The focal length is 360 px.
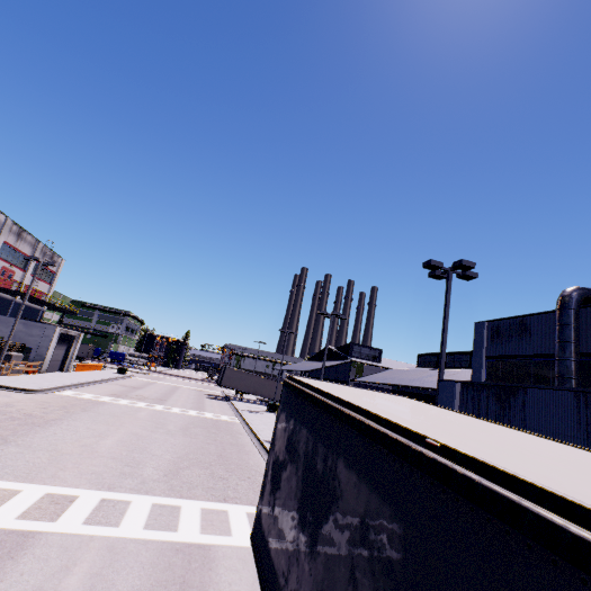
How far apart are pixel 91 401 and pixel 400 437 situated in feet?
101

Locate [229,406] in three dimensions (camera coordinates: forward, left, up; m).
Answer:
(42.71, 7.55, -12.98)

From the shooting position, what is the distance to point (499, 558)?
1.68 m

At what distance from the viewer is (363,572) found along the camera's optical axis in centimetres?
277

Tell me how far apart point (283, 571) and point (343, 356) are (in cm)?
4729

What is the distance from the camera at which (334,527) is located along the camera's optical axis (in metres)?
3.41

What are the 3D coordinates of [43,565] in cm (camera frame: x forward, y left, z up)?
(725, 475, -513)

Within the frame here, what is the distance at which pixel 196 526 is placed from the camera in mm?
10037

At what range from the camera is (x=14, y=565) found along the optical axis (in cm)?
711

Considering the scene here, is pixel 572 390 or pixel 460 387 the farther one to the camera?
pixel 460 387

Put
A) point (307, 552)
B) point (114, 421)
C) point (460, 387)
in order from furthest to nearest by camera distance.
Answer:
point (114, 421)
point (460, 387)
point (307, 552)

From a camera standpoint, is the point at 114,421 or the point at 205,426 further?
the point at 205,426

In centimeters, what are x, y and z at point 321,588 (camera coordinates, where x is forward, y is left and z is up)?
(339, -25, -270)

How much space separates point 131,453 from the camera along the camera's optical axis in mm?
16045

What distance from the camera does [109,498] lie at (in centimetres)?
1092

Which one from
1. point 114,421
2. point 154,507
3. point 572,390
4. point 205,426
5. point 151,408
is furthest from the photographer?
point 151,408

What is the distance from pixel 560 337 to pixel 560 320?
33.0 inches

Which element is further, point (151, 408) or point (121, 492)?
point (151, 408)

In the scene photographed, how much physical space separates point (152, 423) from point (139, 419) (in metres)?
1.35

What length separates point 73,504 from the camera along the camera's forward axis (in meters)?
10.1

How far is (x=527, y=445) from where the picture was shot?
324 cm

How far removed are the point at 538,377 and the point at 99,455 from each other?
70.3ft

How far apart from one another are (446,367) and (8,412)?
40.1 meters
